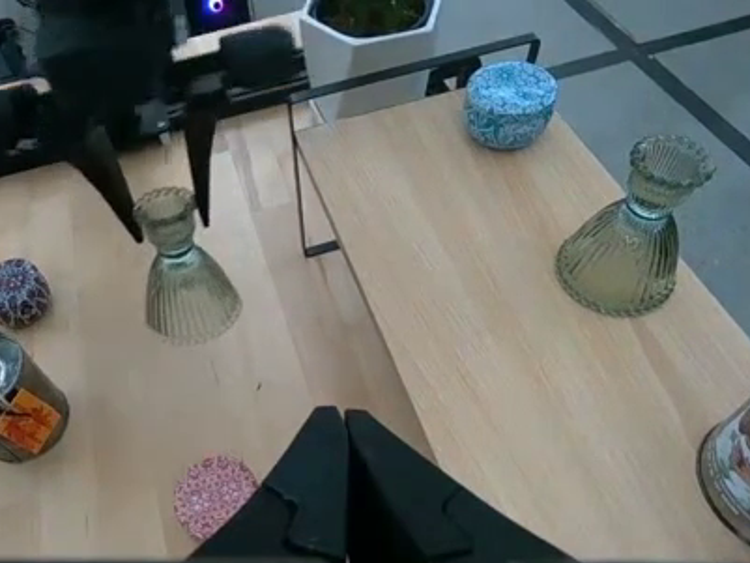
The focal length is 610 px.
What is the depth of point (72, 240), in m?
0.644
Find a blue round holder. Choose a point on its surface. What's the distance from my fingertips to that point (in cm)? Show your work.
Where the fingertips would meet: pixel (347, 438), depth ≈ 10.9 cm
Blue round holder: pixel (509, 86), depth ≈ 42.1 cm
Ahead = object depth − fingertip depth = 42.1 − 10.9 = 31.2 cm
Right of the fingertips ≈ 14.4 cm
Down from the fingertips ≈ -19.2 cm
Total distance = √(ahead² + right² + down²) = √(31.2² + 14.4² + (-19.2)²) = 39.4 cm
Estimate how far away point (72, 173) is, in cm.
70.5
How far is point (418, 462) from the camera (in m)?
0.082
